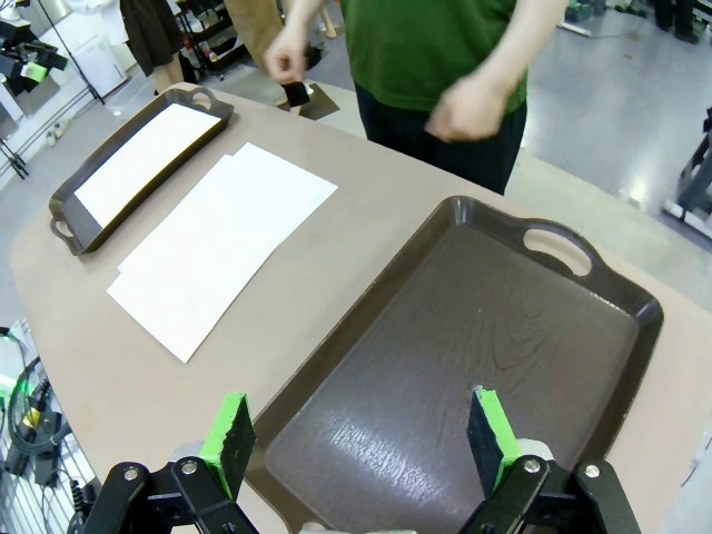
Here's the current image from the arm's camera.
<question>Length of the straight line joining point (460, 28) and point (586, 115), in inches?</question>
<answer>roughly 72.9 inches</answer>
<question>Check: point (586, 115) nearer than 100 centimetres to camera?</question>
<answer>nope</answer>
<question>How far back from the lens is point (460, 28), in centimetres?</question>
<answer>roughly 48.2 centimetres</answer>
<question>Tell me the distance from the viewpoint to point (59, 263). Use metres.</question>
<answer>roughly 0.593 metres</answer>
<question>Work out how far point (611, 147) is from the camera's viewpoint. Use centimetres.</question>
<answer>roughly 170.8 centimetres</answer>
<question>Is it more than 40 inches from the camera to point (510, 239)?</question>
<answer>nope</answer>
